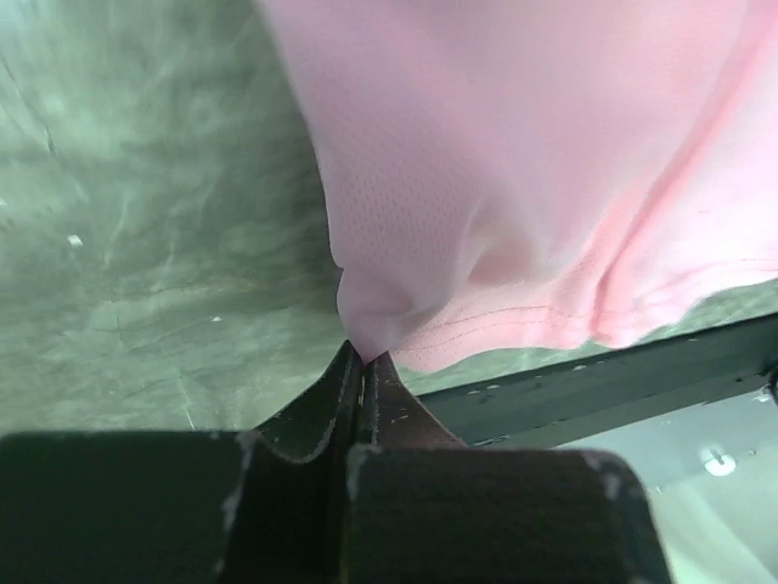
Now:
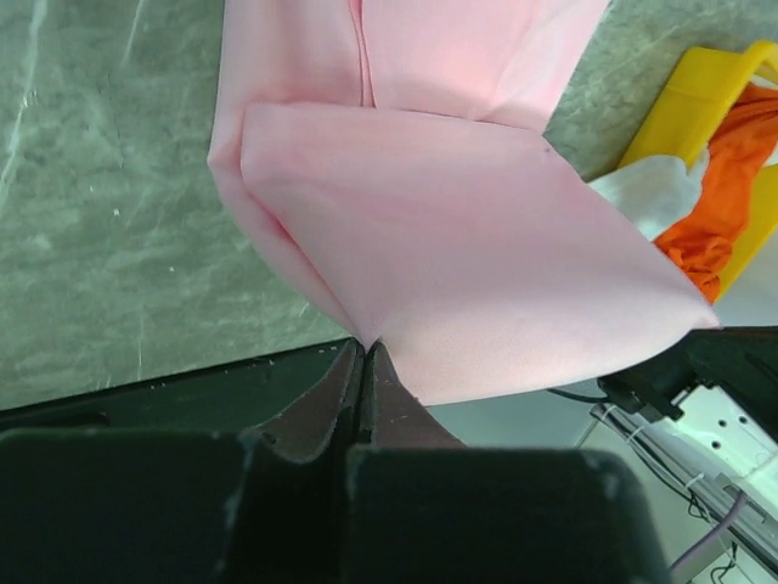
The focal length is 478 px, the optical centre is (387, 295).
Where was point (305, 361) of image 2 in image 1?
[446, 405]
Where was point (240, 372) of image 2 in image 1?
hidden
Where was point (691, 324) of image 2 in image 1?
out of view
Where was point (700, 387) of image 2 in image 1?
out of view
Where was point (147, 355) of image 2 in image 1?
[202, 420]
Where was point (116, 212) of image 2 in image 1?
[75, 240]
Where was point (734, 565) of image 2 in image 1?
out of view
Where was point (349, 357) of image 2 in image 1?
on the gripper
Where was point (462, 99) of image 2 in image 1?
out of view
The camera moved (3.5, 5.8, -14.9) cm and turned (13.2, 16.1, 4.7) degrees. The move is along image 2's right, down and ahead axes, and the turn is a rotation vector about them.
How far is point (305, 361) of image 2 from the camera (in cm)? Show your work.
In image 1: (446, 405)
Lens distortion: small
Without the rotation = (446, 405) rotated by (-13.2, -16.1, -4.7) degrees = (324, 531)
Parallax in y = 531 - 361 = 170 px
Pixels from centre = 531 - 295 = 236 px
Depth = (focal length * move down - pixels from centre * move ahead) / parallax = (478 * 5.8 - 236 * (-14.9)) / 170 = (2772.4 - (-3516.4)) / 170 = 6288.8 / 170 = 37.0 cm
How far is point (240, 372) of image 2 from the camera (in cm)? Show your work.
In image 1: hidden, so can't triangulate
Estimated depth ≈ 33.9 cm
